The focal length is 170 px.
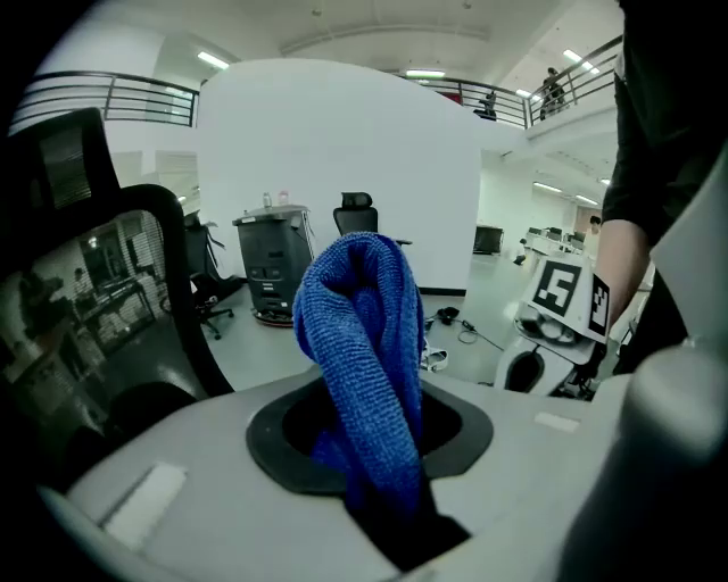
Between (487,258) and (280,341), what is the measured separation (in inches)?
158.00

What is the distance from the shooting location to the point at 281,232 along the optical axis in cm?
121.6

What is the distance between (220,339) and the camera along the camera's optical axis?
51.60 inches

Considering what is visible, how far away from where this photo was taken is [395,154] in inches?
55.69

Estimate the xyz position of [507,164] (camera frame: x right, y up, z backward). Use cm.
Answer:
(328.7, 281.3, -276.9)

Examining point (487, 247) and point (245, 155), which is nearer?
point (245, 155)

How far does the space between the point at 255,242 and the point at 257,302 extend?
0.582 meters

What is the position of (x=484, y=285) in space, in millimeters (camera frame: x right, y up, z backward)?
(1655, -8, -2127)

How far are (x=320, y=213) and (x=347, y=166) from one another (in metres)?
0.565

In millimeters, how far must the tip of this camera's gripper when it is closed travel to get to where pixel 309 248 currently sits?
1633

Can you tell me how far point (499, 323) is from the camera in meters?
1.413

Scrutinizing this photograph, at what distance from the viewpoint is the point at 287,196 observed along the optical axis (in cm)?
141.4

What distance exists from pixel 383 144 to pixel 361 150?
0.230 meters

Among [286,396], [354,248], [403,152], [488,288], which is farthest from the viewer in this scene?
[488,288]

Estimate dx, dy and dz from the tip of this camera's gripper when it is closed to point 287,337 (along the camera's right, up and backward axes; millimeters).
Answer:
(-695, -400, -1276)

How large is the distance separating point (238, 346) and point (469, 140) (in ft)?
9.588

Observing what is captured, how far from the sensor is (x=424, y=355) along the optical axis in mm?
1123

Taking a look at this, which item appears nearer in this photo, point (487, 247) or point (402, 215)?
point (402, 215)

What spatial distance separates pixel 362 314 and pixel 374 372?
0.030 meters

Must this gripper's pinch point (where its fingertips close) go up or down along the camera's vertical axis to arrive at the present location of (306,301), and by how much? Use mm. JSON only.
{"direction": "up", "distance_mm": 46}

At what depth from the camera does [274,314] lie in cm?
148.7

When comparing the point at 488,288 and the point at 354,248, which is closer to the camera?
the point at 354,248

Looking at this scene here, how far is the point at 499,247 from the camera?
3.365m

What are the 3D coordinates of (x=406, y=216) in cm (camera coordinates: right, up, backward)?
(41.8, 70.8, -166.4)

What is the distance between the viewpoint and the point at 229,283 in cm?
202.5

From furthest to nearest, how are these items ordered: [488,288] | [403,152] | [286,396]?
[488,288] → [403,152] → [286,396]

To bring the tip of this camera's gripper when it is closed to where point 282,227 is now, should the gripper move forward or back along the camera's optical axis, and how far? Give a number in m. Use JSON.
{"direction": "forward", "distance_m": 1.098}
